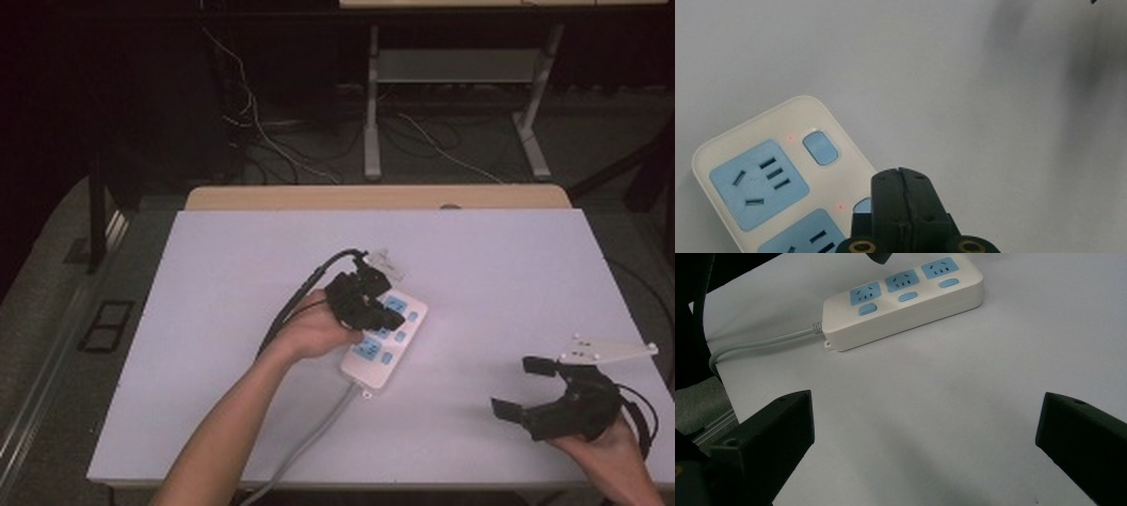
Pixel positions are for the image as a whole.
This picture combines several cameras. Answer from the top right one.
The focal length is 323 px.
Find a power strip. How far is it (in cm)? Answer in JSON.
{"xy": [724, 156], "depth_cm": 14.9}
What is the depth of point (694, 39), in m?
0.206
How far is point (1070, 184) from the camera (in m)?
0.200
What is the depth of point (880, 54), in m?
0.219
